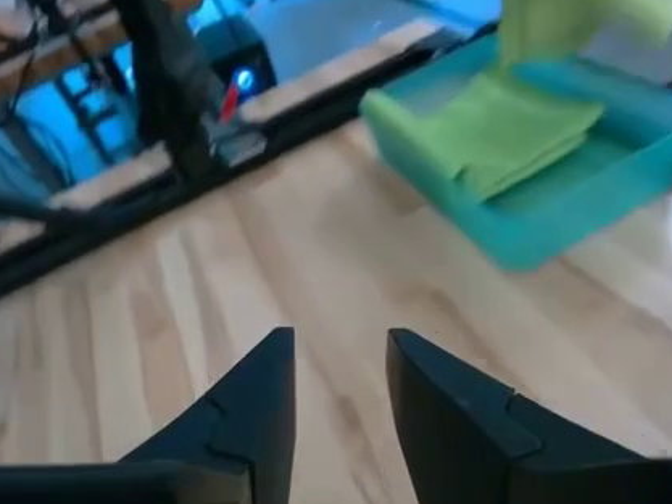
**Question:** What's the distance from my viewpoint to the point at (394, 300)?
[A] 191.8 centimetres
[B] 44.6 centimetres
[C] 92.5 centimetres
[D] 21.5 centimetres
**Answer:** B

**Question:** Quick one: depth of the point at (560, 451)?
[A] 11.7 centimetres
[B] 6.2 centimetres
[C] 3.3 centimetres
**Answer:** B

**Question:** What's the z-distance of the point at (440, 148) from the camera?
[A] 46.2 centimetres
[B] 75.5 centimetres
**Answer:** A

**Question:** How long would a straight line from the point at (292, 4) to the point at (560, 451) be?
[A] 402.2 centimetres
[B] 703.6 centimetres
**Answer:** A

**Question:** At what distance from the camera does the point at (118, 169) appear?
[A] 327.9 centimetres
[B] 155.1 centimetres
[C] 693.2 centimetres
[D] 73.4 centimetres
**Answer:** D

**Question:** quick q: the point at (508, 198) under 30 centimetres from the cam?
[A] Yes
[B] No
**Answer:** B

